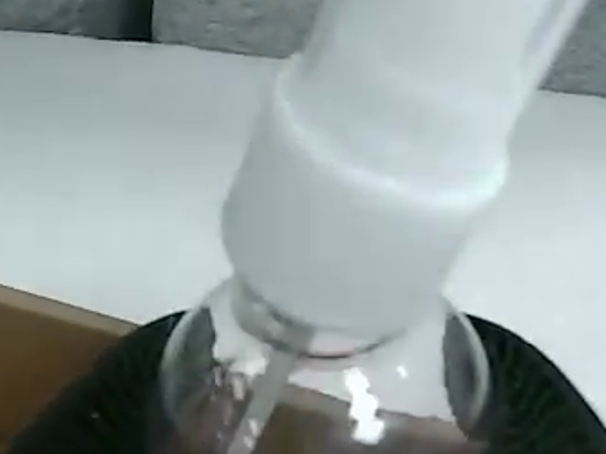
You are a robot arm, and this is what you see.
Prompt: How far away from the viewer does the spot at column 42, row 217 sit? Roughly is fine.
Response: About 11 inches.

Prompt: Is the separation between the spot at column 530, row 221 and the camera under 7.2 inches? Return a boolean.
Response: False

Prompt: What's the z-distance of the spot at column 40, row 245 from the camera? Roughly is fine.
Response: About 11 inches.

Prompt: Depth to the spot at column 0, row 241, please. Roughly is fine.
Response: About 11 inches.

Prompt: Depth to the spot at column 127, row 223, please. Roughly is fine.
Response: About 11 inches.

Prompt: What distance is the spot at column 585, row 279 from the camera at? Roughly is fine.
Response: About 10 inches.

